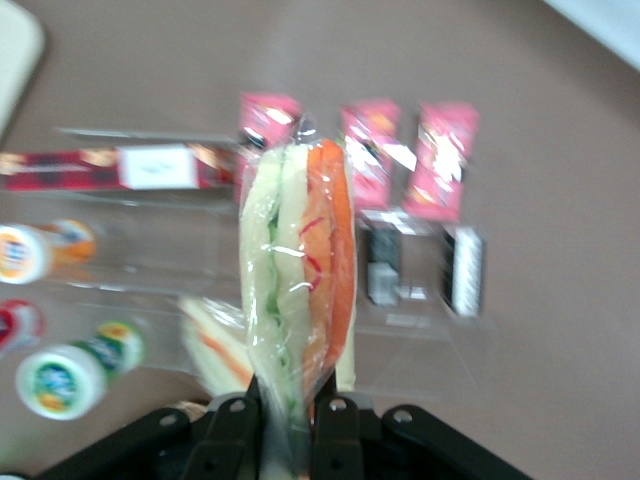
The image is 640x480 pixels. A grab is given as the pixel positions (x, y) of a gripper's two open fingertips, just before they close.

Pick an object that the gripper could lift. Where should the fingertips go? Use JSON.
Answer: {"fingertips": [[422, 255], [495, 280]]}

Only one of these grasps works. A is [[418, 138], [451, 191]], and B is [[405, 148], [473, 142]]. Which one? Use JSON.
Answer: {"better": "B", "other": "too_narrow"}

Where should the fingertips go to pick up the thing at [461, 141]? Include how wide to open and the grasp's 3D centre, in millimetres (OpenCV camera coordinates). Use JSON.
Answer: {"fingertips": [[403, 160], [466, 169]], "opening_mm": 71, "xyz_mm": [127, -87, 441]}

